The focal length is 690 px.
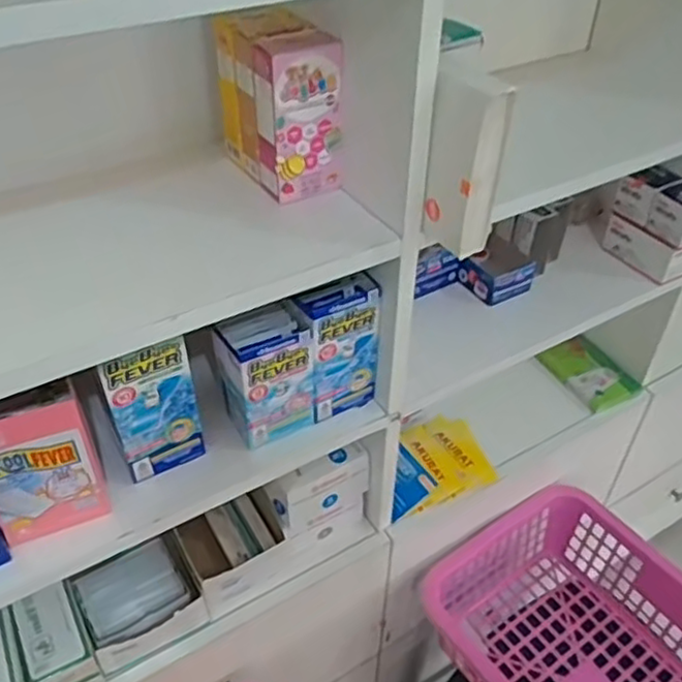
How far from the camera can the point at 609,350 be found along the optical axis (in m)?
1.177

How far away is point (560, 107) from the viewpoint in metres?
1.037

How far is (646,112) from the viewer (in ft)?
3.034

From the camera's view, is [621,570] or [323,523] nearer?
[323,523]

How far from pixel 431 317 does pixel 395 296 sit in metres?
0.509

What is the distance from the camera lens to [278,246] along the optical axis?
2.107 feet

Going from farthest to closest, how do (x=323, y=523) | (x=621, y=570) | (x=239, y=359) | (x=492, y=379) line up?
(x=492, y=379) → (x=621, y=570) → (x=323, y=523) → (x=239, y=359)

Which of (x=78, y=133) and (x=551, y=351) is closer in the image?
(x=78, y=133)

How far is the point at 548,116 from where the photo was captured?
1062 mm

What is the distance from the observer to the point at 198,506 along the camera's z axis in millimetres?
689

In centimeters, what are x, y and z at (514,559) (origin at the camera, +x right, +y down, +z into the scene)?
(26.1, 33.0, 104.6)

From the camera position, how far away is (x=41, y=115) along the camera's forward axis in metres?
0.626

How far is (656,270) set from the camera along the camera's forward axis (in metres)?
0.902

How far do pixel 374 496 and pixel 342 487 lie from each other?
4.6 cm

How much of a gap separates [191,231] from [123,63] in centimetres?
15.7

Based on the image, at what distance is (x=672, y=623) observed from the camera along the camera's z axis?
953 mm

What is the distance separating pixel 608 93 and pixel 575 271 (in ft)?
0.817

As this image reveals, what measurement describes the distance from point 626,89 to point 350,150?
20.71 inches

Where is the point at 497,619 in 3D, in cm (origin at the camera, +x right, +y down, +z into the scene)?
(23.1, 41.1, 102.2)

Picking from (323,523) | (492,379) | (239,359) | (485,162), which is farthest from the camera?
(492,379)

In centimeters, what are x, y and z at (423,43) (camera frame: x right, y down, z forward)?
(5.8, -20.9, 48.7)

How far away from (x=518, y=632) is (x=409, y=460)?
1.087 ft

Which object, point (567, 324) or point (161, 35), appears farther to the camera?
point (567, 324)
